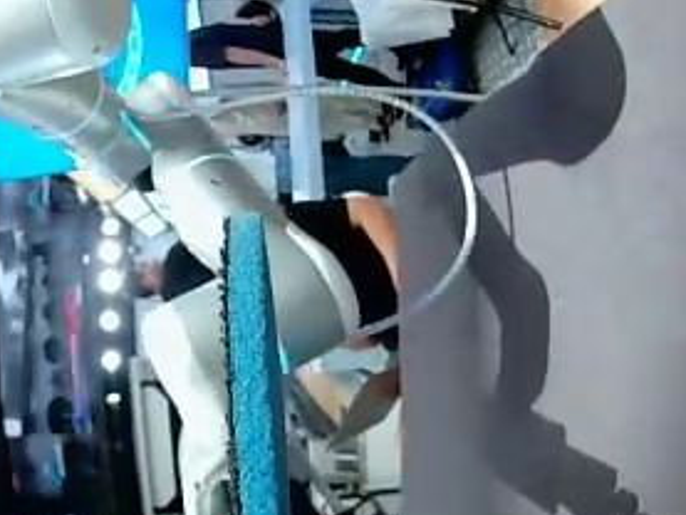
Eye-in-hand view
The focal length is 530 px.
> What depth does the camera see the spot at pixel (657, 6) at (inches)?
12.2 in
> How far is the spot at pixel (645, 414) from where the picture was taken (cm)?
34.4 cm
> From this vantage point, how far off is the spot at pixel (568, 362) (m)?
0.458 m
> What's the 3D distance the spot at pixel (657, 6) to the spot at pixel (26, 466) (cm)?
693.0 cm
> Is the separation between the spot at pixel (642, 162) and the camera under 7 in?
no
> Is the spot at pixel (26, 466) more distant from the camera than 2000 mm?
yes
